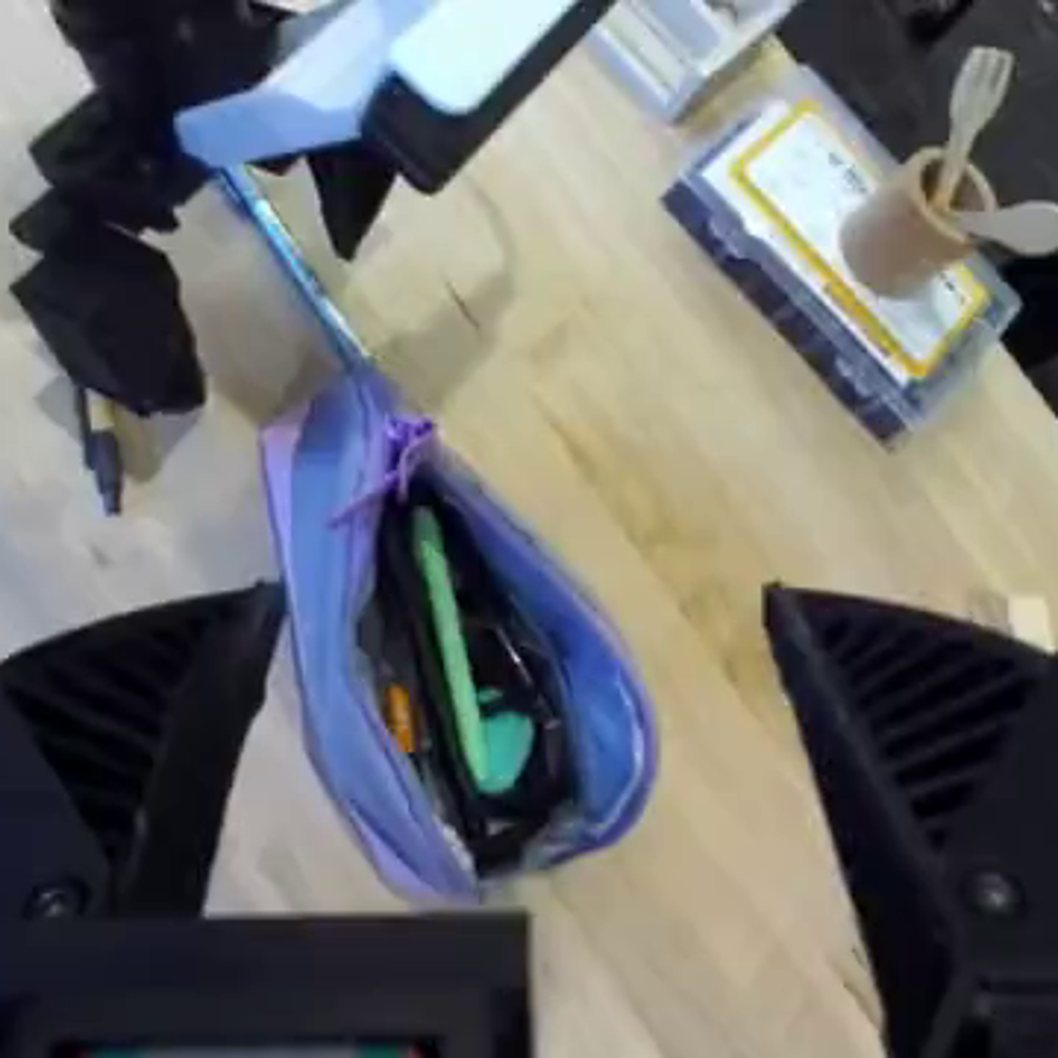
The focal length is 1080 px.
Query: Can you tell me which is farther away, the bag or the cup?
Result: the cup
Query: Is the bag's width bigger than 7cm? (yes/no)
Result: yes
Query: How long is the bag, measured along its longest visible side?
Result: around 21.4cm
